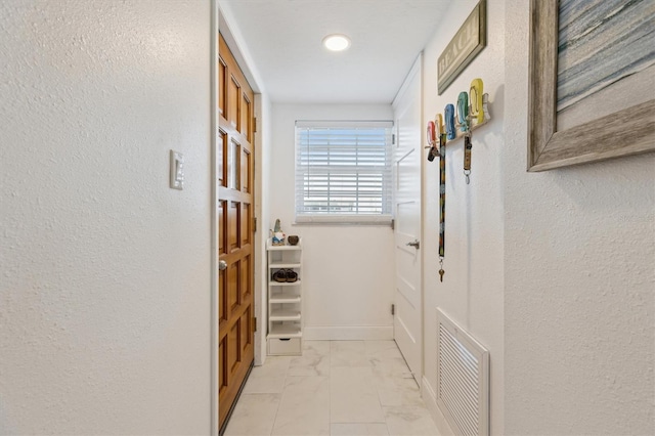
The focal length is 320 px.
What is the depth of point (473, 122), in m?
1.272
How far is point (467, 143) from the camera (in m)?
1.312
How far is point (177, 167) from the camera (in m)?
1.011
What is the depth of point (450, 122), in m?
1.462
